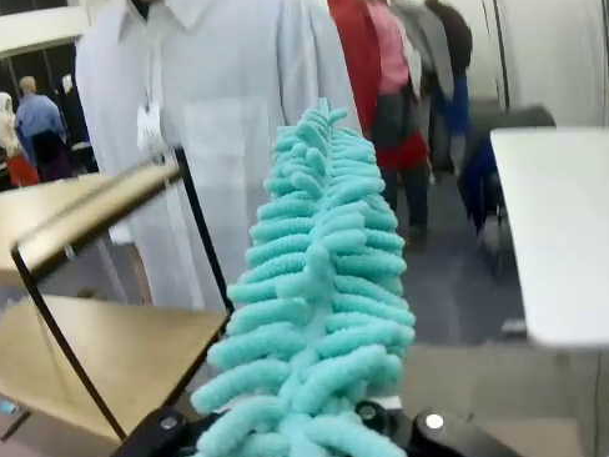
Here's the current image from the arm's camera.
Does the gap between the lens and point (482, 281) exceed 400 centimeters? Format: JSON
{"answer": false}
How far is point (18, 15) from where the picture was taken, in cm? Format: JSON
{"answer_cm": 526.2}
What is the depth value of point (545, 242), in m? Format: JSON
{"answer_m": 0.780}
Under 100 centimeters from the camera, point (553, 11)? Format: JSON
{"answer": false}
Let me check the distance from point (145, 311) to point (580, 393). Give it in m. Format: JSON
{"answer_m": 1.487}
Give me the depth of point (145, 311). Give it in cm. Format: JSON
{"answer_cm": 53.5}
